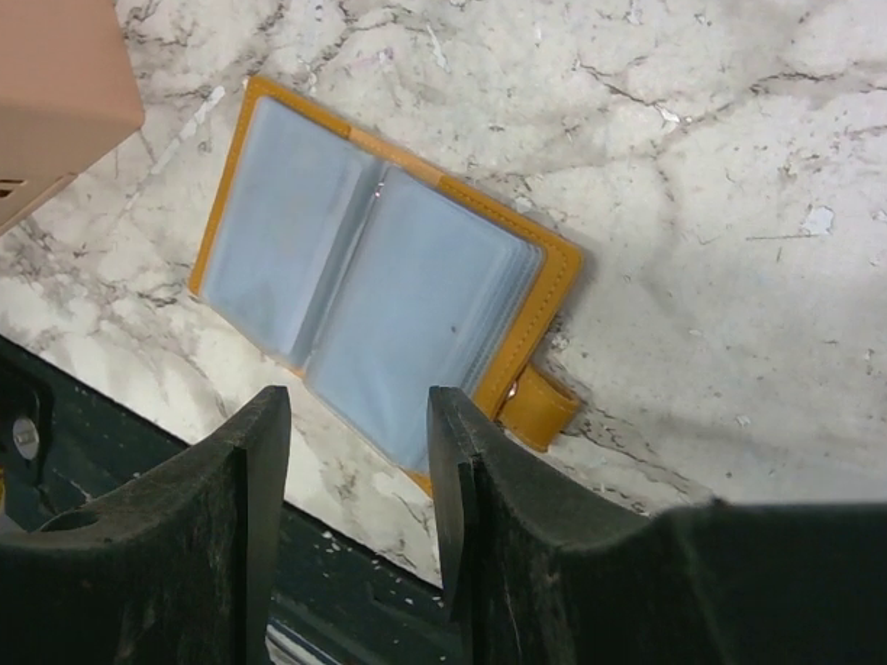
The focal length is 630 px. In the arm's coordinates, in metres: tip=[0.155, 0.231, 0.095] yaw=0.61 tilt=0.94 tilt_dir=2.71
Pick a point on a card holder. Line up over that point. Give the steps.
Card holder: at (390, 281)
Where the gripper would land: (487, 357)
Offset right in the picture ≈ -0.037 m
Offset up in the picture ≈ 0.025 m
Picture right, in the arm's axes = (cos(yaw), sin(yaw)) = (cos(0.61), sin(0.61)) = (0.820, 0.573)
Picture up, in the arm's axes = (-sin(yaw), cos(yaw)) = (-0.573, 0.820)
Move = offset right × picture right + offset up × picture up = -0.037 × (0.820, 0.573) + 0.025 × (-0.573, 0.820) = (-0.045, -0.001) m
Target = tip + move = (0.155, 0.231) + (-0.045, -0.001) = (0.110, 0.230) m
Distance to move = √((-0.045)² + (-0.001)²) = 0.045 m
Lined up before moving (within 0.02 m)? 0.045 ≥ 0.02, so no
